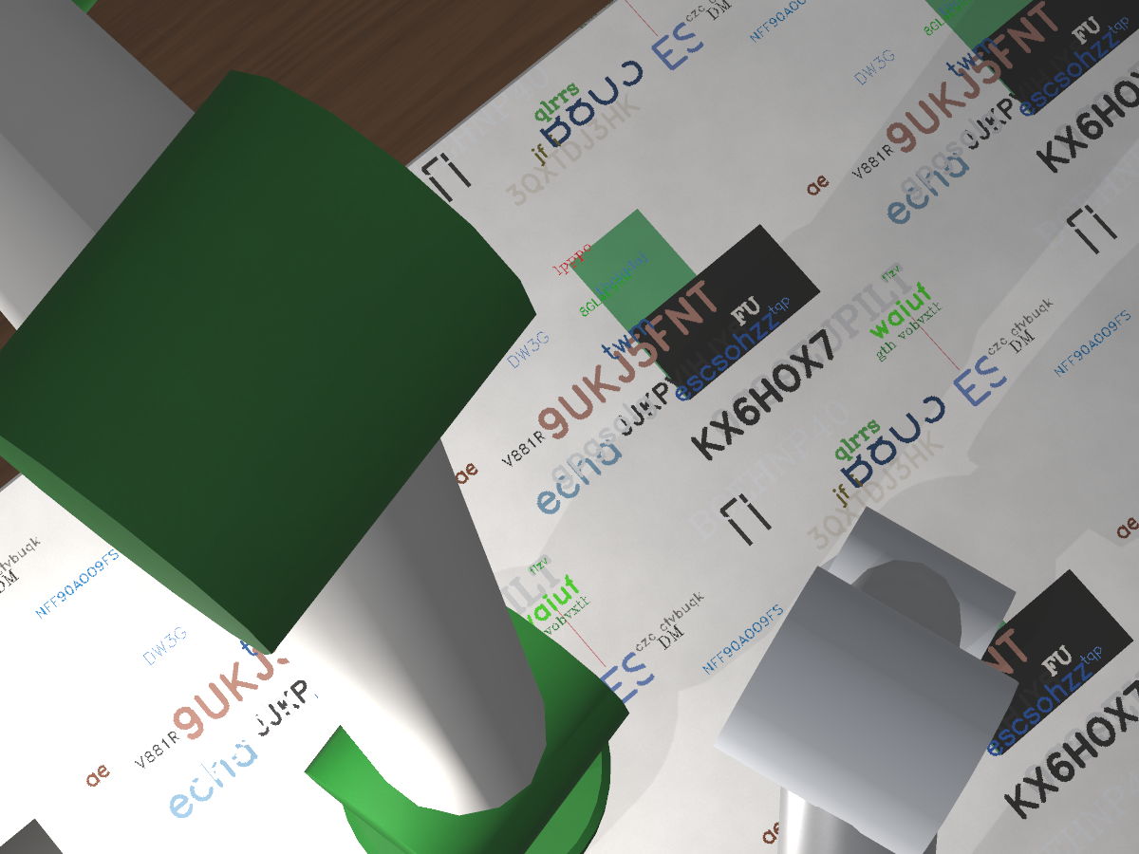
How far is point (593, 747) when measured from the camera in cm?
116.2

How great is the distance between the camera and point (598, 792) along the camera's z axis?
1.254 meters

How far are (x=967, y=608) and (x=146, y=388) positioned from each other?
623 mm

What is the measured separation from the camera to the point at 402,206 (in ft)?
2.053

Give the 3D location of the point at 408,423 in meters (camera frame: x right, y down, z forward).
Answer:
(-0.036, -0.001, 0.639)

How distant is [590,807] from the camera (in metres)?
1.252

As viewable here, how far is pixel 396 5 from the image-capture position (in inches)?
81.21

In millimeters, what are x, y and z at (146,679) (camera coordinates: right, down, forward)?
(-192, 115, 1300)

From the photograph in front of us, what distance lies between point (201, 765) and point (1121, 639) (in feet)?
1.383

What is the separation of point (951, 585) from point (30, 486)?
0.431 m

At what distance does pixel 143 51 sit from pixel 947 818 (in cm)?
100.8

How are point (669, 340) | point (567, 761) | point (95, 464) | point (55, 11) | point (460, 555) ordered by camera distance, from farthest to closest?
point (669, 340) > point (567, 761) > point (460, 555) > point (55, 11) > point (95, 464)

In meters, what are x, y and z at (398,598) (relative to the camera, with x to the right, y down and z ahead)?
(-0.046, 0.046, 0.774)

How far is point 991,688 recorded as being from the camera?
875mm

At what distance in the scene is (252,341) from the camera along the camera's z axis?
2.022 ft

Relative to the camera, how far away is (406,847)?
1.140 metres

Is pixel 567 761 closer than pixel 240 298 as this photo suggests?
No

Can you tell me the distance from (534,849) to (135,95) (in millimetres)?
609

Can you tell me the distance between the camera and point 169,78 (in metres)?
2.050

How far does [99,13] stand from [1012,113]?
0.902 m

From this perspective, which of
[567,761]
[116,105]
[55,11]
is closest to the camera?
[116,105]

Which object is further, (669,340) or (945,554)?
(669,340)

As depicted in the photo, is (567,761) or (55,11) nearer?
(55,11)
